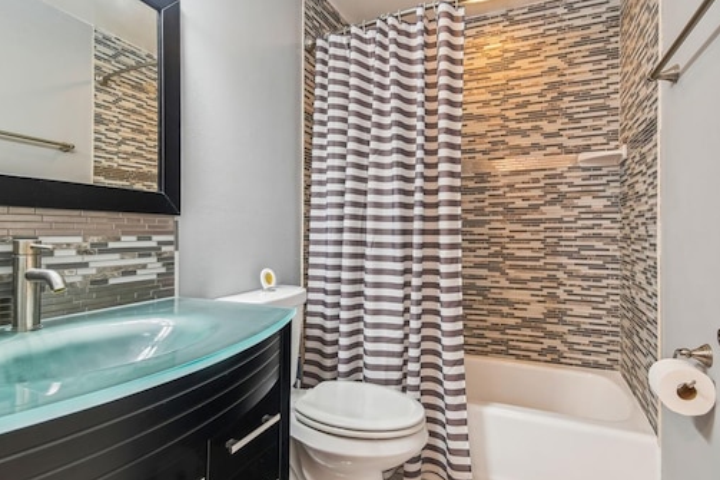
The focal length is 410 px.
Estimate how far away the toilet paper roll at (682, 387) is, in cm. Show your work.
Edges: (649, 386), (715, 386)
Physical span ≈ 16.9 cm
Span in pixels = 715 − 649 = 66 px
Depth = focal length × physical span ÷ span in pixels = 410 × 16.9 ÷ 66 = 105.0 cm
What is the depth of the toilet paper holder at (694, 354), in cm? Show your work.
Edges: (674, 350), (712, 363)
Physical span ≈ 10.5 cm
Span in pixels = √((712 − 674)² + (363 − 350)²) = 40 px
Depth = focal length × physical span ÷ span in pixels = 410 × 10.5 ÷ 40 = 107.6 cm
